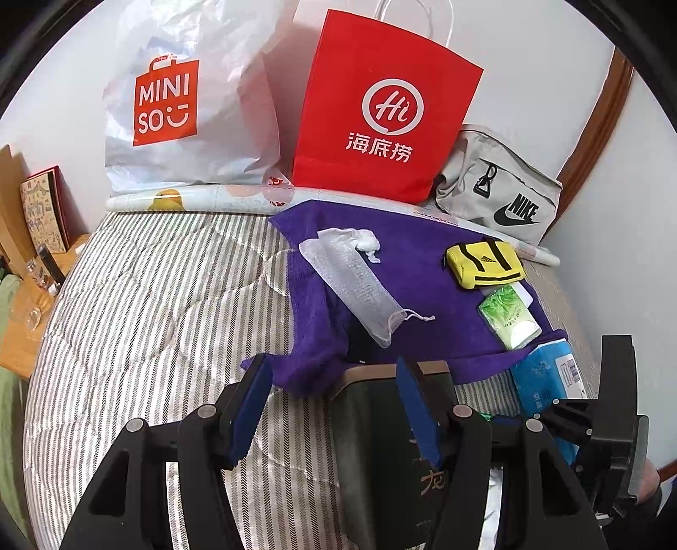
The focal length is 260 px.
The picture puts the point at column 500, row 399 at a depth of 231 millimetres.
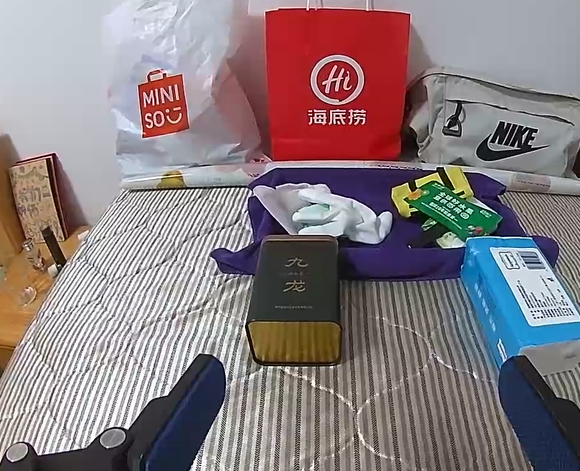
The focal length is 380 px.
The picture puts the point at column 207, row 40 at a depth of 520 millimetres.
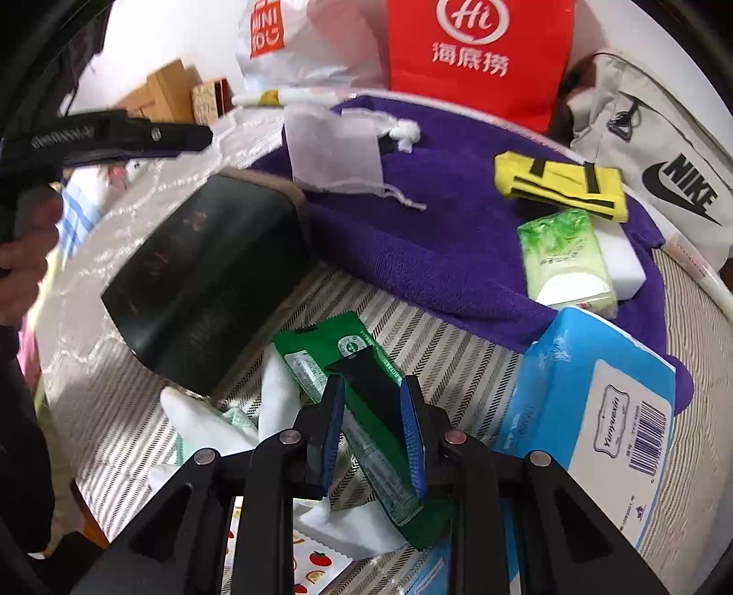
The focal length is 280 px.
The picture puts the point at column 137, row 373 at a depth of 149 millimetres.
